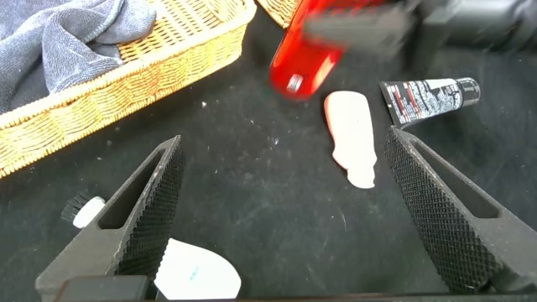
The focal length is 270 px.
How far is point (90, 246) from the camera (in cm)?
6.8
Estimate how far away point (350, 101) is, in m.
0.323
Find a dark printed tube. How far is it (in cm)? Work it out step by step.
Location: (430, 95)
Endpoints: (387, 104), (478, 99)
Span in pixels = √((478 - 387)² + (104 - 99)²) = 91 px
Physical span ≈ 12.9 cm
Depth = focal length · physical span / span in pixels = 270 · 12.9 / 91 = 38.3 cm
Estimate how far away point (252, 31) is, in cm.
35.4
